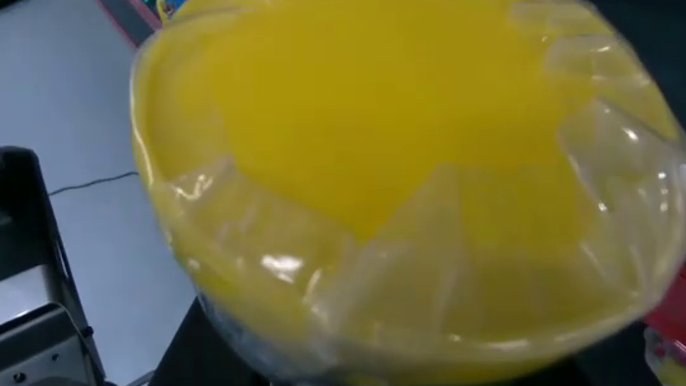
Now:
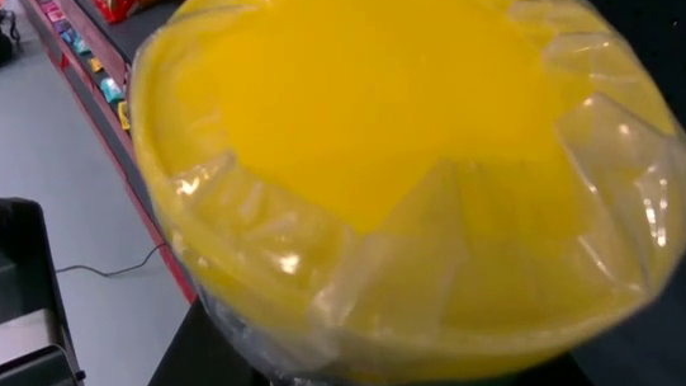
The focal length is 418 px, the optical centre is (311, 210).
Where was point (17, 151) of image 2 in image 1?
[60, 73]
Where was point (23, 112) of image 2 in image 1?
[60, 35]
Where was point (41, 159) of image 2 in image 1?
[84, 78]
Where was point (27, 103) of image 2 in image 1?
[62, 26]
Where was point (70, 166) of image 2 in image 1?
[112, 84]
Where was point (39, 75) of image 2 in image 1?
out of view
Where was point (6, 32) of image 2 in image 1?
out of view
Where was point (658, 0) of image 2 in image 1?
out of view
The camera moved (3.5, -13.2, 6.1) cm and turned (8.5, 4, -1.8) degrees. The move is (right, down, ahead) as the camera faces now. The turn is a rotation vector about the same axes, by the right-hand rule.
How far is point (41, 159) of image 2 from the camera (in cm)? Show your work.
Same point in image 1: (84, 78)
Lens distortion: small
With the camera's turn undone = (84, 78) rotated by (-8.5, -4, 1.8) degrees = (57, 132)
Shift in y = 132 - 159 = -27 px
Pixels from centre = 132 - 210 = -78 px
Depth = (focal length * move down - pixels from centre * move ahead) / shift = (418 * (-13.2) - (-78) * 6.1) / (-27) = (-5517.6 - (-475.8)) / (-27) = -5041.8 / (-27) = 186.7 cm
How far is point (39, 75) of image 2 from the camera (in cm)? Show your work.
Same point in image 1: out of view, so can't triangulate
Estimated depth ≈ 233.2 cm
